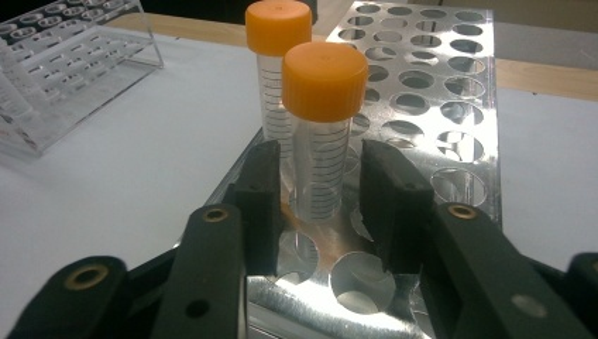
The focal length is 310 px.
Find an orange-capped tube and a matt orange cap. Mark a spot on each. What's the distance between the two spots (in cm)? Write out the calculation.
Orange-capped tube: pixel (325, 67), depth ≈ 7.0 cm
Matt orange cap: pixel (277, 17), depth ≈ 9.0 cm
Gap in the image plane ≈ 2.5 cm
Depth gap = 9.0 − 7.0 = 2.0 cm
Total distance = √(gap in the image plane² + depth gap²) = √(2.5² + 2.0²) = 3.2 cm
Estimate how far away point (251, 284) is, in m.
0.088
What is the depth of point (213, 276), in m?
0.053
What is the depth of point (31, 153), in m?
0.247
